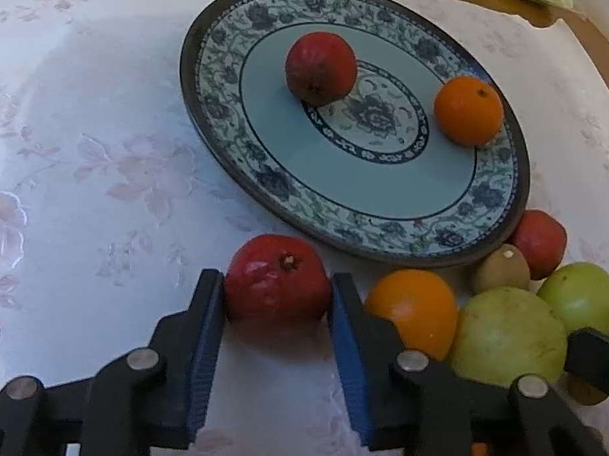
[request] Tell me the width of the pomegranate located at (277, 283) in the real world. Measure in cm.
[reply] Probably around 2.9 centimeters.
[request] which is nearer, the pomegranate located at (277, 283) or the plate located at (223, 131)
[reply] That would be the pomegranate.
